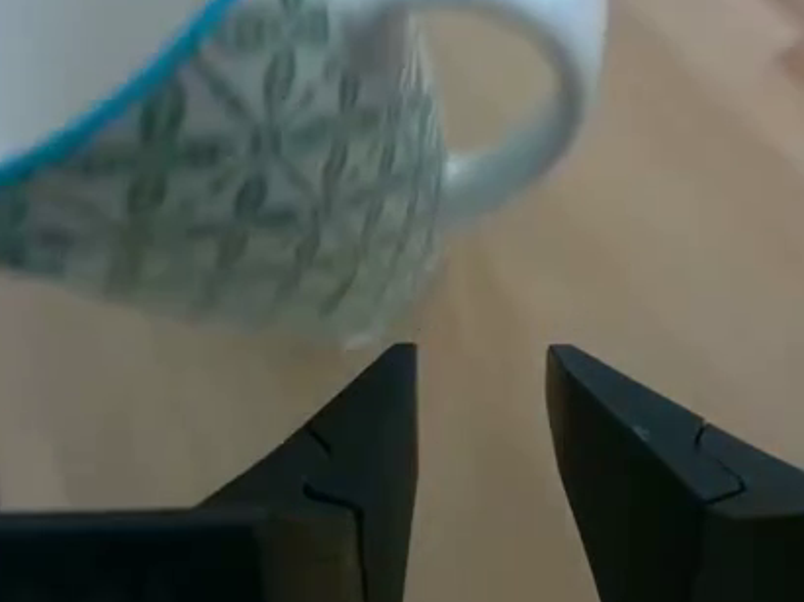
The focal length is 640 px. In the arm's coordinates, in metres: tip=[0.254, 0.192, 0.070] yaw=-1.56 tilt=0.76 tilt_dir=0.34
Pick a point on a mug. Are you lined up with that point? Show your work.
Mug: at (130, 118)
Where the gripper would land if it went straight down: (559, 424)
Offset right in the image ≈ -0.025 m
Offset up in the image ≈ 0.016 m
Image right, in the arm's axes = (cos(yaw), sin(yaw)) = (cos(-1.56), sin(-1.56)) = (0.011, -1.000)
Image up, in the arm's axes = (-sin(yaw), cos(yaw)) = (1.000, 0.011)
Move = offset right × image right + offset up × image up = -0.025 × (0.011, -1.000) + 0.016 × (1.000, 0.011) = (0.016, 0.025) m
Goal = tip + move = (0.254, 0.192) + (0.016, 0.025) = (0.270, 0.217) m
Length of the move = √(0.016² + 0.025²) = 0.030 m
Lined up (within 0.02 m)? 0.030 ≥ 0.02, so no
